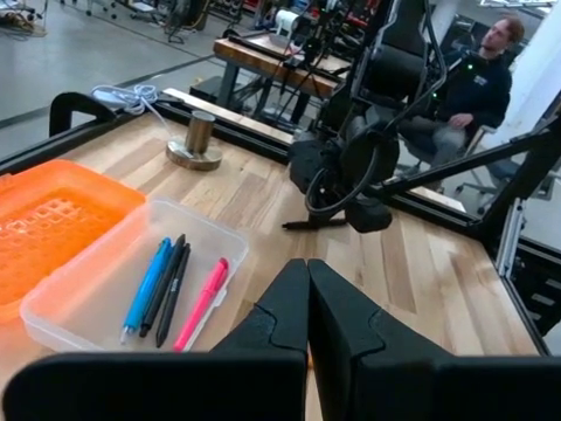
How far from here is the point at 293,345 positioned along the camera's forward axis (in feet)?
0.20

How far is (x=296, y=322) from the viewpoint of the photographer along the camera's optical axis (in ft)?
0.23

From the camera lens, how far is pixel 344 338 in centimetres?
6.6

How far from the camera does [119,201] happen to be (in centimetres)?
46.7

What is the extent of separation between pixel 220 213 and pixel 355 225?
192 mm

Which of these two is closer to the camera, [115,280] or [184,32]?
[115,280]

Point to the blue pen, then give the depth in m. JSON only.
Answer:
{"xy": [147, 284], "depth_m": 0.369}

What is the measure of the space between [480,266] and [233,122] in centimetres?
56.1

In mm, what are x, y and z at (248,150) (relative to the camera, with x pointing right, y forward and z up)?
(-65, 760, 120)

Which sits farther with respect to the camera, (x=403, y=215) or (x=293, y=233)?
(x=403, y=215)

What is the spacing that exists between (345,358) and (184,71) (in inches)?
175.42

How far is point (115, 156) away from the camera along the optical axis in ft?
1.90

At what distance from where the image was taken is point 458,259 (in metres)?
0.67

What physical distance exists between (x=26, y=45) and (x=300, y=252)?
394.4 centimetres

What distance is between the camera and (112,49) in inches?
157.69

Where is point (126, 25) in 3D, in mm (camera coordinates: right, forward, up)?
(-2053, 5013, 2474)

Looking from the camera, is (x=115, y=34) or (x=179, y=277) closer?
(x=179, y=277)

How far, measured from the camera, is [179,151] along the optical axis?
24.59 inches
